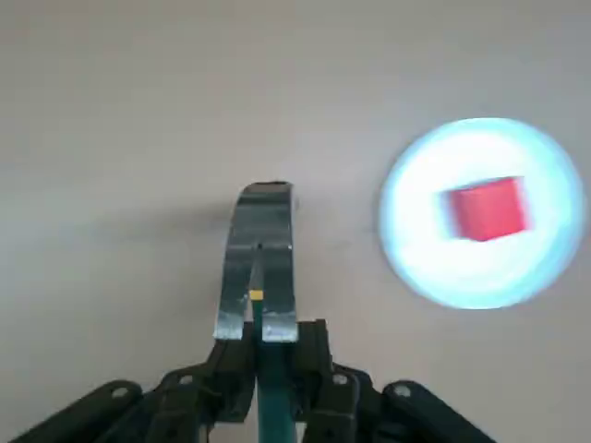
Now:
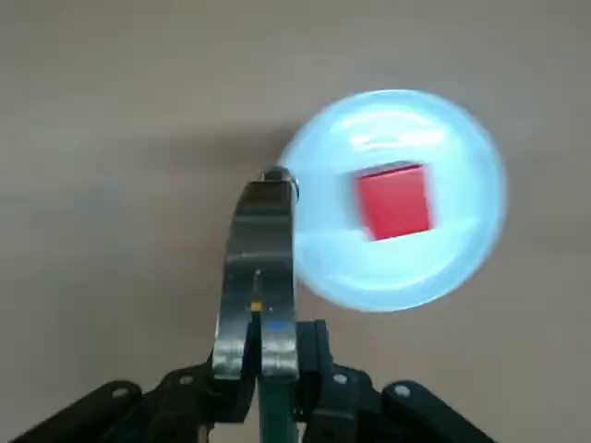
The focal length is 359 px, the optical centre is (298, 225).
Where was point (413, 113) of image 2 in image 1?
[495, 138]
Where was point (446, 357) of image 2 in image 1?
[543, 352]
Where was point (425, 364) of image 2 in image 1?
[525, 361]
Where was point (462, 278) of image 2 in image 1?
[552, 274]
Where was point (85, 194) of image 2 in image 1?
[212, 226]
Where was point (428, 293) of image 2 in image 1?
[524, 291]
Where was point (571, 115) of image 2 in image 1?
out of view
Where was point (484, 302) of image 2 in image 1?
[570, 296]
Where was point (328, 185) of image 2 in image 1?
[429, 202]
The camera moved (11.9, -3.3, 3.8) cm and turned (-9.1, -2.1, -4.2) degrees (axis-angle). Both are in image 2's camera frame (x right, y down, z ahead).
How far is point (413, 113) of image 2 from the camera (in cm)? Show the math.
Match in image 1: (495, 138)
Lens distortion: small
Without the rotation = (495, 138) rotated by (9.1, 2.1, 4.2) degrees = (532, 89)
Shift in x = 532 - 413 = 119 px
Pixels from centre = 532 - 298 = 234 px
Depth = (focal length * move right - pixels from centre * move ahead) / shift = (359 * 11.9 - 234 * 3.8) / 119 = (4272.1 - 889.2) / 119 = 3382.9 / 119 = 28.4 cm
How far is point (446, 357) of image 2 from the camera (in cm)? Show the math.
Match in image 1: (543, 352)
Lens distortion: small
Without the rotation = (543, 352) rotated by (9.1, 2.1, 4.2) degrees = (543, 311)
Shift in x = 543 - 446 = 97 px
Pixels from centre = 543 - 298 = 245 px
Depth = (focal length * move right - pixels from centre * move ahead) / shift = (359 * 11.9 - 245 * 3.8) / 97 = (4272.1 - 931) / 97 = 3341.1 / 97 = 34.4 cm
